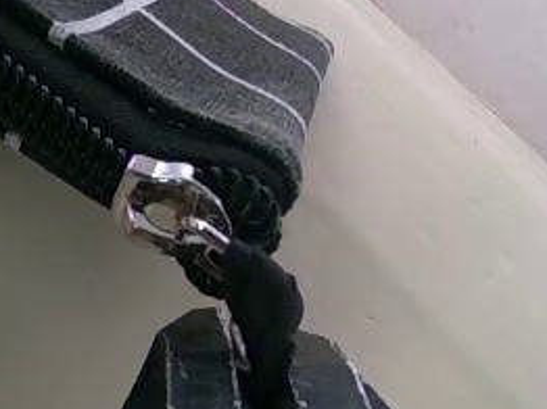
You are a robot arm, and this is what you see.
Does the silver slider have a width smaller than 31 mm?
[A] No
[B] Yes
B
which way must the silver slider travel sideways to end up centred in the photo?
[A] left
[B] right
B
